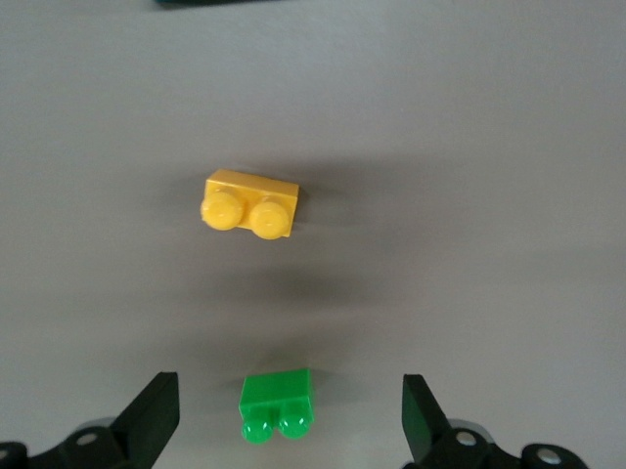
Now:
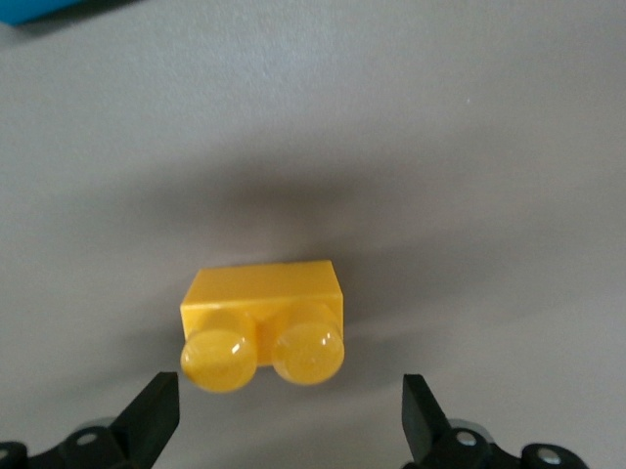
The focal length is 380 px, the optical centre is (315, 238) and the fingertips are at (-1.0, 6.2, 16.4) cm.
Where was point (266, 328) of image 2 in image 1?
[250, 204]
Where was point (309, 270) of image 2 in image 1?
[284, 185]
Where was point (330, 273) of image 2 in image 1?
[296, 189]
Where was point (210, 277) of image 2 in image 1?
[225, 172]
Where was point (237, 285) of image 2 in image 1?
[239, 179]
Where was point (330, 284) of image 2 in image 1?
[294, 193]
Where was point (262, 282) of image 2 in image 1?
[254, 182]
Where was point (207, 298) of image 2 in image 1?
[221, 180]
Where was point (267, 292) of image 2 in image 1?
[256, 186]
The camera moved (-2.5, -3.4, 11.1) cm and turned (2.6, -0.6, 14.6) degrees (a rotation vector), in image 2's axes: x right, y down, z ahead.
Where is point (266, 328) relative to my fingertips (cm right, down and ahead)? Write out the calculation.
Match in image 1: (250, 204)
Lens distortion: small
Without the rotation = (250, 204) rotated by (-2.6, 0.6, -14.6) degrees = (250, 238)
Disparity in y = 238 - 328 = -90 px
Pixels from centre = 238 - 238 = 0 px
Depth = (focal length * move down - pixels from centre * move ahead) / disparity = (380 * (-3.4) - 0 * 11.1) / (-90) = (-1292 - 0) / (-90) = -1292 / (-90) = 14.4 cm
Right of the camera = (x - centre x) * depth / focal length = (266 - 315) * 14.4 / 380 = -1.9 cm
Down from the camera = (y - centre y) * depth / focal length = (328 - 238) * 14.4 / 380 = 3.4 cm
From the fingertips = (right, down, depth) - fingertips = (-1.9, 3.4, 14.4) - (-1.0, 6.2, 16.4) = (-0.9, -2.8, -2.0) cm
Between the fingers? no
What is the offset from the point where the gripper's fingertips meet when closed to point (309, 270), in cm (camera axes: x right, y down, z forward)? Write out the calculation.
Match in image 1: (284, 185)
Lens distortion: small
Without the rotation = (284, 185) rotated by (-2.6, 0.6, -14.6) degrees = (278, 211)
Disparity in y = 211 - 270 = -59 px
Pixels from centre = 211 - 238 = -27 px
Depth = (focal length * move down - pixels from centre * move ahead) / disparity = (380 * (-3.4) - (-27) * 11.1) / (-59) = (-1292 - (-299.7)) / (-59) = -992.3 / (-59) = 16.8 cm
Right of the camera = (x - centre x) * depth / focal length = (309 - 315) * 16.8 / 380 = -0.3 cm
Down from the camera = (y - centre y) * depth / focal length = (270 - 238) * 16.8 / 380 = 1.4 cm
From the fingertips = (right, down, depth) - fingertips = (-0.3, 1.4, 16.8) - (-1.0, 6.2, 16.4) = (0.7, -4.8, 0.4) cm
Between the fingers? no
